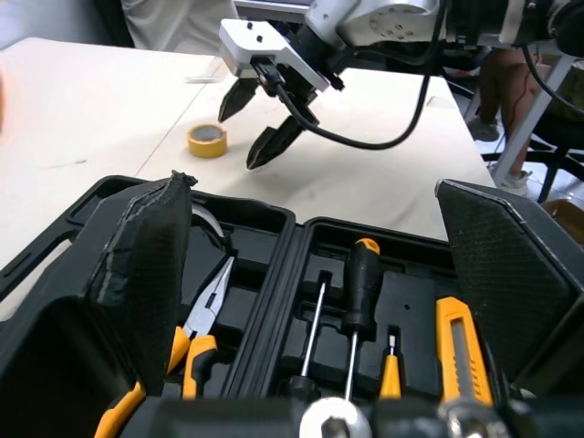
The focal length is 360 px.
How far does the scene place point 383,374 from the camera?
8.55 inches

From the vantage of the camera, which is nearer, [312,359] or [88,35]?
[312,359]

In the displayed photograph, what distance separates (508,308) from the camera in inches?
2.72

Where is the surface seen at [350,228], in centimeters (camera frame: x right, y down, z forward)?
(4.7, 0.8, 29.3)

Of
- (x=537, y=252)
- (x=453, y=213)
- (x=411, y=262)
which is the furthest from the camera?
(x=411, y=262)

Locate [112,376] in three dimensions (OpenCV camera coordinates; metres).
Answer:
(-0.032, 0.028, 0.064)

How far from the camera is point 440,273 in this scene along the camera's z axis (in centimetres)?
28.8

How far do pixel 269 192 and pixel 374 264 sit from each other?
153mm

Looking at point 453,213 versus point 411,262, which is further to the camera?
point 411,262

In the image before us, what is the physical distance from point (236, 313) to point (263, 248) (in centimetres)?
6.0

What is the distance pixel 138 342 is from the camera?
63 mm

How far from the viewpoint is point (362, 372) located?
0.720 feet

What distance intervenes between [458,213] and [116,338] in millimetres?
80

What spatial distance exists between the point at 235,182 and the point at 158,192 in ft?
1.056

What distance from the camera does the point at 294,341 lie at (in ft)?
0.764

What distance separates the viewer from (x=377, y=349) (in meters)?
0.229

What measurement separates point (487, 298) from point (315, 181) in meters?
0.331

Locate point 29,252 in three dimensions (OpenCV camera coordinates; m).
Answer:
(-0.202, 0.026, 0.273)

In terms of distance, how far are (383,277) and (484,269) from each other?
0.195 meters

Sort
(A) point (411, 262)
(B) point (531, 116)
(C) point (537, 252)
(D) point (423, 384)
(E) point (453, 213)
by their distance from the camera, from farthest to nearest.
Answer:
(B) point (531, 116)
(A) point (411, 262)
(D) point (423, 384)
(E) point (453, 213)
(C) point (537, 252)

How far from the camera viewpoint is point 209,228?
0.955 feet

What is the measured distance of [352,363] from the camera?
222 millimetres

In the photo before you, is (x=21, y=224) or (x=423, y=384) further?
(x=21, y=224)
